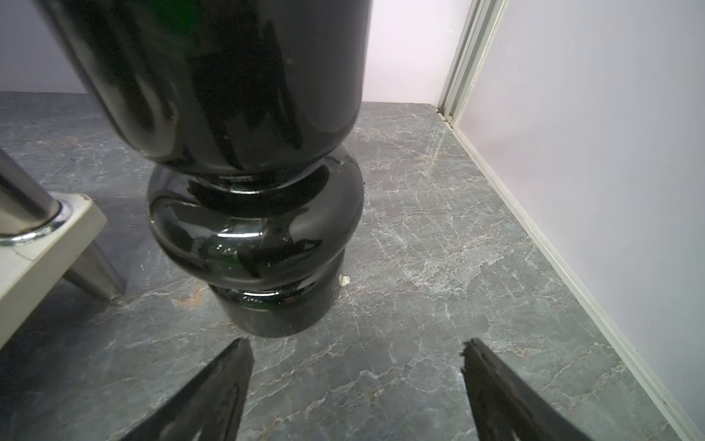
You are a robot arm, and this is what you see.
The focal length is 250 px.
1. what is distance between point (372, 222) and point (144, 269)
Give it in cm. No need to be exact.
Roughly 19 cm.
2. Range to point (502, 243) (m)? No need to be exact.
Roughly 0.24 m.
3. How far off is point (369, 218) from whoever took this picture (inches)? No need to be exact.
Roughly 10 in.
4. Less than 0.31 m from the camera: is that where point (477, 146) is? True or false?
False.
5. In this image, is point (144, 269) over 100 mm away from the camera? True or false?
True.
